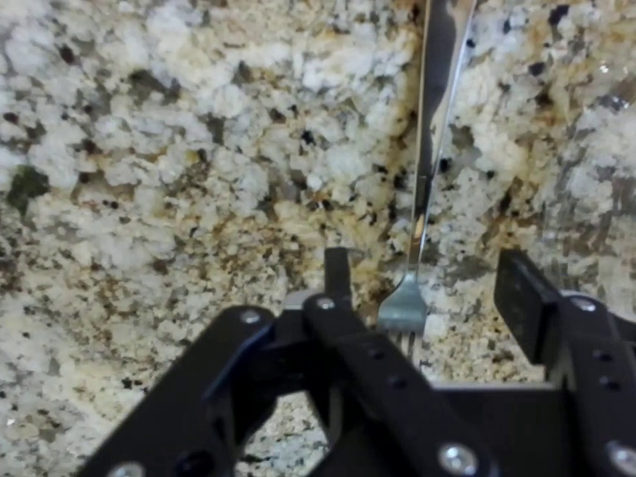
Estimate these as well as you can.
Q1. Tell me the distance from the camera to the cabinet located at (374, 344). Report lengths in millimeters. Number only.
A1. Cabinet not visible

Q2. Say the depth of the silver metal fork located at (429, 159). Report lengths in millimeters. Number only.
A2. 204

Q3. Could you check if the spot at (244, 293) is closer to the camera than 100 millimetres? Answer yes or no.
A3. No

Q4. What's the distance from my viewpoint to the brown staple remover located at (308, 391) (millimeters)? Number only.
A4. Not in view

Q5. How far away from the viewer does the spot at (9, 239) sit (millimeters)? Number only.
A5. 240

